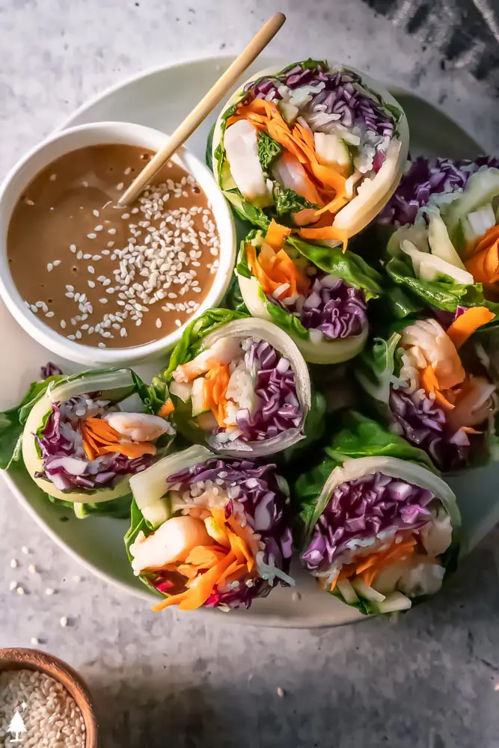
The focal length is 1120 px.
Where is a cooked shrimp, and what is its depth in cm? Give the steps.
Location: (168, 543)
Opposite edges: (132, 561), (204, 526)
Apparent size = sqrt((204 - 132)**2 + (561 - 526)**2) = 80 px
Actual size ~ 2.4 cm
Distance from the camera = focal length * actual size / apparent size = 1120 * 2.4 / 80 = 33.6 cm
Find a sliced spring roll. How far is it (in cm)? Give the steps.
Location: (377, 521)
Opposite edges: (351, 417), (399, 609)
Apparent size = sqrt((399 - 351)**2 + (609 - 417)**2) = 198 px
Actual size ~ 6.1 cm
Distance from the camera = focal length * actual size / apparent size = 1120 * 6.1 / 198 = 34.5 cm
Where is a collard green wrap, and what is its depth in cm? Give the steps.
Location: (310, 149)
Opposite edges: (213, 153), (408, 143)
Apparent size = sqrt((408 - 213)**2 + (153 - 143)**2) = 195 px
Actual size ~ 6.1 cm
Distance from the camera = focal length * actual size / apparent size = 1120 * 6.1 / 195 = 35.0 cm
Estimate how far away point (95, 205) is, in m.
0.37
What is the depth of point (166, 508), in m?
0.34
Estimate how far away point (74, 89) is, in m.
0.42
